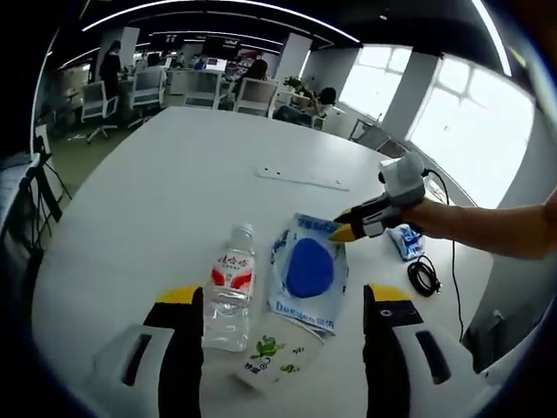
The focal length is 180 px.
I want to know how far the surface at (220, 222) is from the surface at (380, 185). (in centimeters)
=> 65.0
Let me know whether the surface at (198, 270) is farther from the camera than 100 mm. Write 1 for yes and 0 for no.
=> 1
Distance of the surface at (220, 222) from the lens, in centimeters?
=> 30.5
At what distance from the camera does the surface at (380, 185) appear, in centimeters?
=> 68.4
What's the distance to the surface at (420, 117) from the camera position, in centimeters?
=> 197.4
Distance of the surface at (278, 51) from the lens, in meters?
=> 4.366
